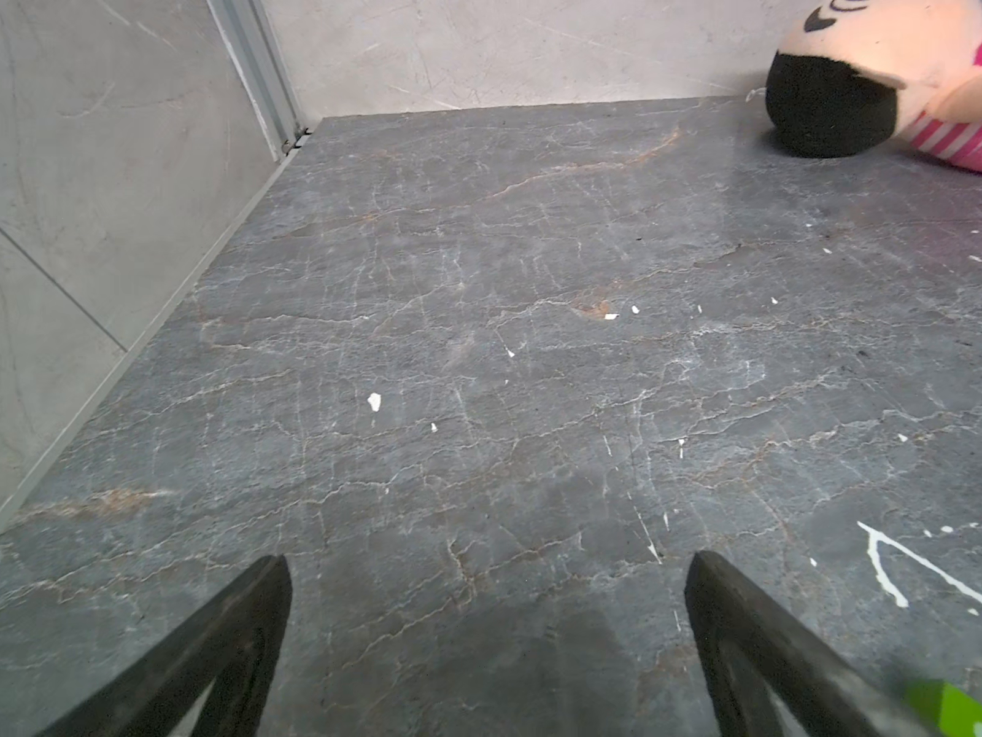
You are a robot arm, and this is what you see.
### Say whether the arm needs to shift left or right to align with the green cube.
Right.

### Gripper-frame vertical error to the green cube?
Down: 3.7 cm.

